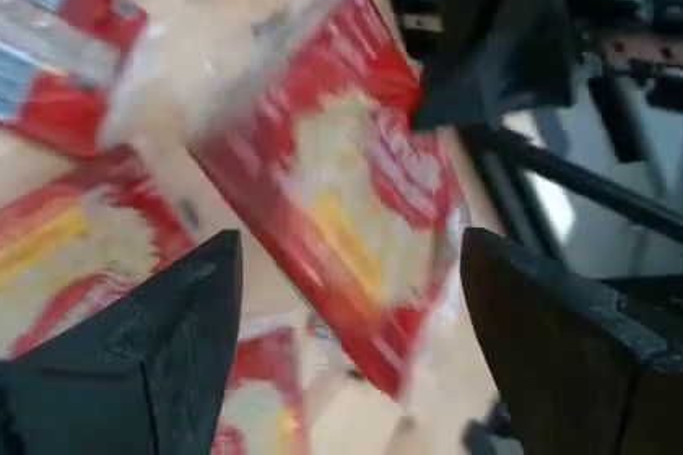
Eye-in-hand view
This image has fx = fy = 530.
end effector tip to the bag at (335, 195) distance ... 101mm
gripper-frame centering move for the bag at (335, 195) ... 1mm right; 27mm down
